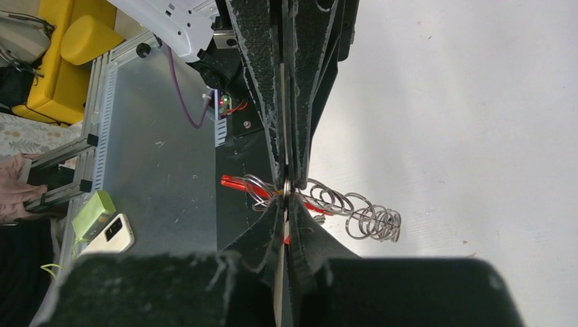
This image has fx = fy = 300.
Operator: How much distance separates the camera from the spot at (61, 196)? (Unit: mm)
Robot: 741 millimeters.
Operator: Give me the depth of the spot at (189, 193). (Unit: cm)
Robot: 57.6 centimeters.
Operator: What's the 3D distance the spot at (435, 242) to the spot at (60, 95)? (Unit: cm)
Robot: 261.3 centimeters.
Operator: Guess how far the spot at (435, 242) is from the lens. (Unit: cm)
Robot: 37.0 centimeters.
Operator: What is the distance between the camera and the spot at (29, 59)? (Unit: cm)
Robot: 214.7 centimeters.
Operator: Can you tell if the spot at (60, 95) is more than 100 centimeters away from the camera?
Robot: Yes.
